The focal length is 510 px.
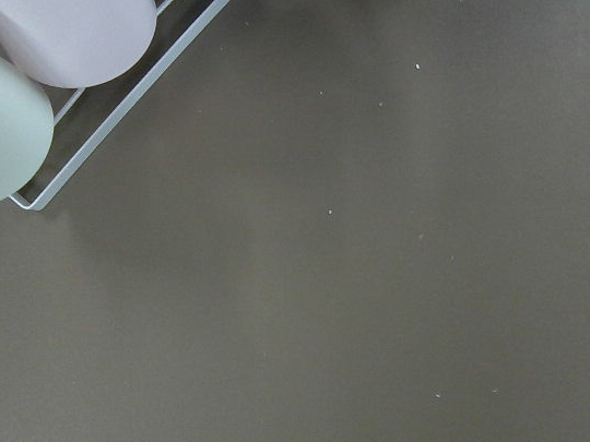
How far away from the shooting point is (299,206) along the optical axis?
0.327m

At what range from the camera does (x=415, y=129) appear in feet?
1.082

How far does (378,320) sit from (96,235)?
7.43 inches

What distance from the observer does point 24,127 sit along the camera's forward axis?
0.229m

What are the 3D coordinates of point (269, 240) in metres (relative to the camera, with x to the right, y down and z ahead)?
(-0.017, 0.013, 0.326)

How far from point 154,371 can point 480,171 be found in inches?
9.62

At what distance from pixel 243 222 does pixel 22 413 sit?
18.5 centimetres

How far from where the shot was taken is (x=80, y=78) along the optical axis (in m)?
0.239

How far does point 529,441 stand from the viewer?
1.055 feet

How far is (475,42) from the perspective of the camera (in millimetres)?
332

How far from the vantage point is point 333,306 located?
325 mm

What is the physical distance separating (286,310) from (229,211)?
73 millimetres

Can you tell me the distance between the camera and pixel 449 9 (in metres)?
0.333

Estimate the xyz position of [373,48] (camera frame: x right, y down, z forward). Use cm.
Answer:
(5.1, -11.3, 33.2)

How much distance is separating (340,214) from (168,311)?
0.414 feet

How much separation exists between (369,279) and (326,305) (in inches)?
1.27

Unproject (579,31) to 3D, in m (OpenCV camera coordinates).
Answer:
(0.187, -0.125, 0.333)

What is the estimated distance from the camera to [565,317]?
32.5 centimetres
